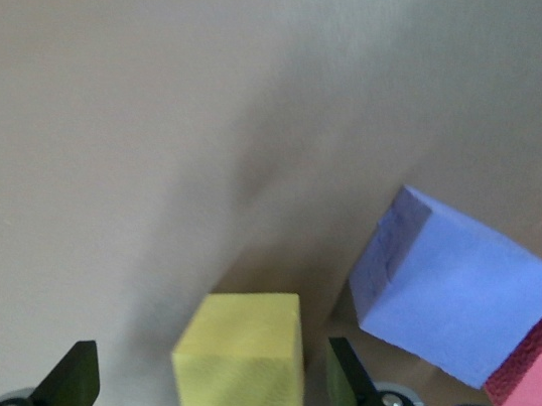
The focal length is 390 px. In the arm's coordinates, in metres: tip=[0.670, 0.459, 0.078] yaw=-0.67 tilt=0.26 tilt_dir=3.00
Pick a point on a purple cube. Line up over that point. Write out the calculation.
Purple cube: at (458, 291)
Where the gripper would land: (250, 266)
Error right in the image ~ 0.099 m
Error up in the image ~ 0.022 m, ignoring height (the point only appears below the landing spot because of the viewpoint)
Image right, in the arm's axes = (cos(yaw), sin(yaw)) = (cos(-0.67), sin(-0.67)) = (0.784, -0.621)
Image up, in the arm's axes = (-sin(yaw), cos(yaw)) = (0.621, 0.784)
Move = error right * image right + error up * image up = 0.099 * (0.784, -0.621) + 0.022 * (0.621, 0.784) = (0.091, -0.044) m
New position = tip + move = (0.670, 0.459) + (0.091, -0.044) = (0.761, 0.415) m
Distance to move = sqrt(0.091**2 + (-0.044)**2) = 0.101 m
Lined up to begin with (within 0.02 m)? 0.101 >= 0.02, so no
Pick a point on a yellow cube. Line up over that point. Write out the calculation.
Yellow cube: at (242, 372)
Where the gripper would land: (250, 266)
Error right in the image ~ 0.008 m, ignoring height (the point only appears left of the landing spot because of the viewpoint)
Error up in the image ~ -0.027 m
Image right, in the arm's axes = (cos(yaw), sin(yaw)) = (cos(-0.67), sin(-0.67)) = (0.784, -0.621)
Image up, in the arm's axes = (-sin(yaw), cos(yaw)) = (0.621, 0.784)
Move = error right * image right + error up * image up = 0.008 * (0.784, -0.621) + (-0.027) * (0.621, 0.784) = (-0.010, -0.026) m
New position = tip + move = (0.670, 0.459) + (-0.010, -0.026) = (0.660, 0.433) m
Distance to move = sqrt((-0.010)**2 + (-0.026)**2) = 0.028 m
Lined up to begin with (within 0.02 m)? 0.028 >= 0.02, so no
